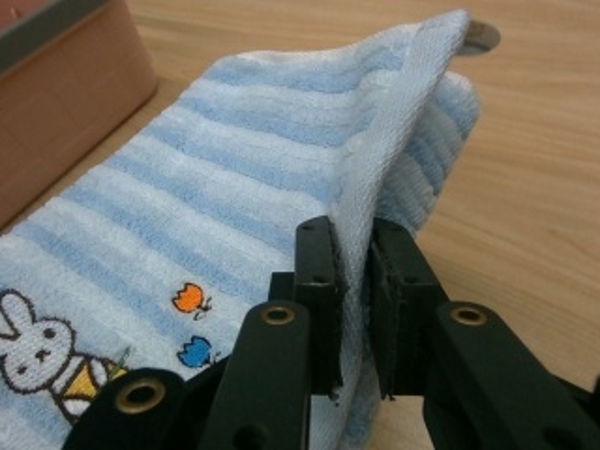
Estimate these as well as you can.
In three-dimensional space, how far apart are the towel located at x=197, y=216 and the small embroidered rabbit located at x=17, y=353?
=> Roughly 53mm.
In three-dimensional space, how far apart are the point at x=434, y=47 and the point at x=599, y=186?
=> Roughly 158mm.
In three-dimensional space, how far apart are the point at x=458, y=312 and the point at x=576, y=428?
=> Roughly 25mm.
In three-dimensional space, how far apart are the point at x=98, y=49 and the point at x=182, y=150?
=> Roughly 165mm.
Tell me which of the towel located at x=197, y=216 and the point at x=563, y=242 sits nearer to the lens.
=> Pretty sure it's the towel located at x=197, y=216.
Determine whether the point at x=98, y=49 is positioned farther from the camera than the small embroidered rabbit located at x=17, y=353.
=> Yes.
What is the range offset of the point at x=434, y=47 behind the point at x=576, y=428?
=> 53mm more distance.
